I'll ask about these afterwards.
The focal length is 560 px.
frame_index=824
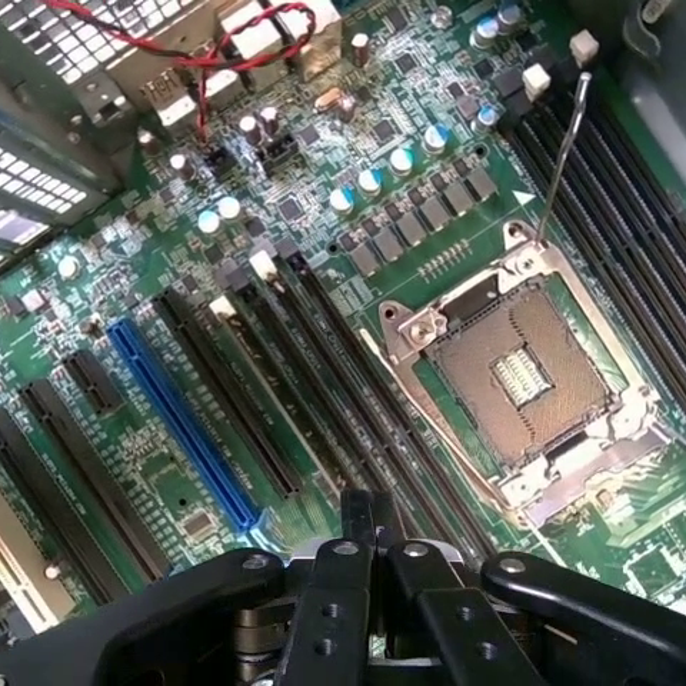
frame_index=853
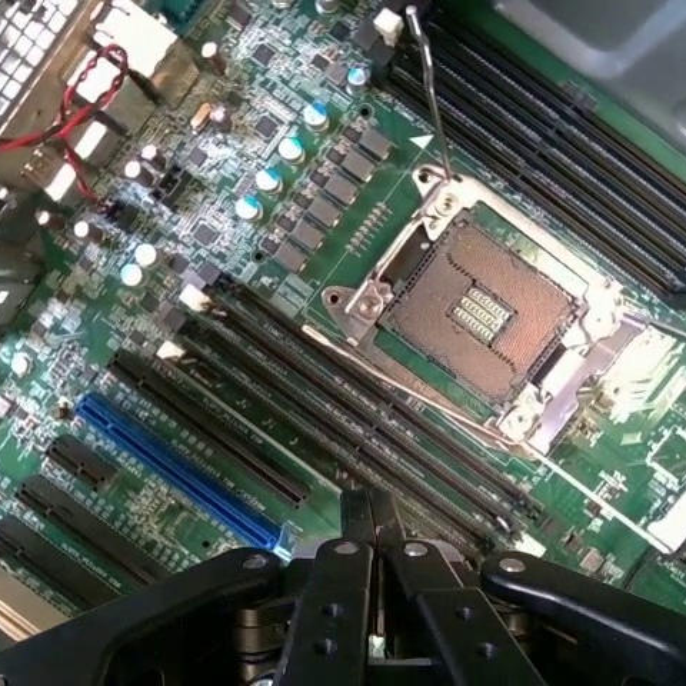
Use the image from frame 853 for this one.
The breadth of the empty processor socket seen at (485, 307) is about 57 millimeters.
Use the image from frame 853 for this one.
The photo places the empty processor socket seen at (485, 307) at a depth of 210 millimeters.
